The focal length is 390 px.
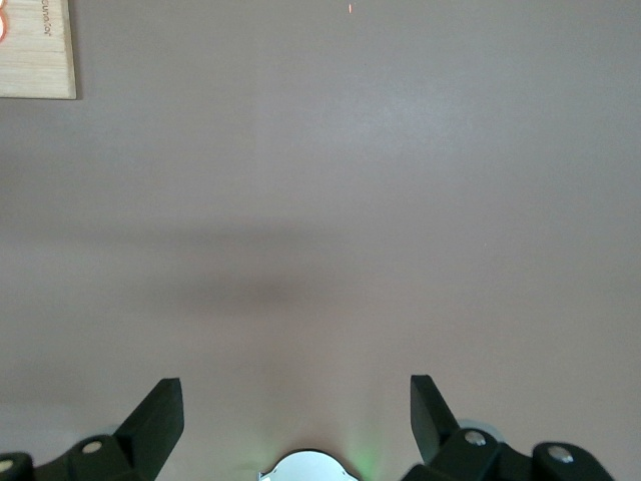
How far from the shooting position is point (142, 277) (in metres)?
0.647

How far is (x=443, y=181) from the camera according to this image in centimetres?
60.7

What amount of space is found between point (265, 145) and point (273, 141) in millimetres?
14

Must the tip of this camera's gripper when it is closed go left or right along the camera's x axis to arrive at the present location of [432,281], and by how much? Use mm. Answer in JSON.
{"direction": "right", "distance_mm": 191}

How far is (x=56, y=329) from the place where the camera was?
669 millimetres

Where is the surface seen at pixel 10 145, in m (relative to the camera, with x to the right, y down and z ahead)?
(-0.495, -0.152, 0.608)

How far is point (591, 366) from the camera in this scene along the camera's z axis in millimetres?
661

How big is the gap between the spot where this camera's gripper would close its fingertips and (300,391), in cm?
55.8

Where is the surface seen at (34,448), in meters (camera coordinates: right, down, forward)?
(-0.536, 0.384, 0.715)

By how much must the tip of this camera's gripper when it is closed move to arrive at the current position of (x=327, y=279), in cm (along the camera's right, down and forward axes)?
(1.7, 0.1, 47.8)

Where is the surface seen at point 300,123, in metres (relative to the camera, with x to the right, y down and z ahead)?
(-0.034, -0.182, 0.595)

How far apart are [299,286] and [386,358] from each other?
0.641 ft

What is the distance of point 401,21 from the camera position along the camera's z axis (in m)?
0.563

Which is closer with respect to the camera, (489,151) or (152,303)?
(489,151)

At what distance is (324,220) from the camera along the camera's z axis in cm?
62.3

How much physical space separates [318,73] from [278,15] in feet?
0.330

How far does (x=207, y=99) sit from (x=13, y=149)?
0.323 m

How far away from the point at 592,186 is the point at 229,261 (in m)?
0.590

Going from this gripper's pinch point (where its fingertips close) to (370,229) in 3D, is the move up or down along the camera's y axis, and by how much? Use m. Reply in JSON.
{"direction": "up", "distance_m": 0.079}

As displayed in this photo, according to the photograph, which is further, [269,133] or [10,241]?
[10,241]

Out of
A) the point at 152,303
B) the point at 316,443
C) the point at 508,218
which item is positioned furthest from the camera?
the point at 316,443

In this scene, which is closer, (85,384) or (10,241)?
(10,241)

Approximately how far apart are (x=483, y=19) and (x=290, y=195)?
38.4cm

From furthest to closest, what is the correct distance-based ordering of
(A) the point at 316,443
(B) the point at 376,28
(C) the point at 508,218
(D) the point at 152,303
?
(A) the point at 316,443 → (D) the point at 152,303 → (C) the point at 508,218 → (B) the point at 376,28

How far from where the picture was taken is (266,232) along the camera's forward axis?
62.9cm

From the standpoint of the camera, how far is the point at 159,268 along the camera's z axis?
0.643 meters

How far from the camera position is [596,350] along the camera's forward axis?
2.150 feet
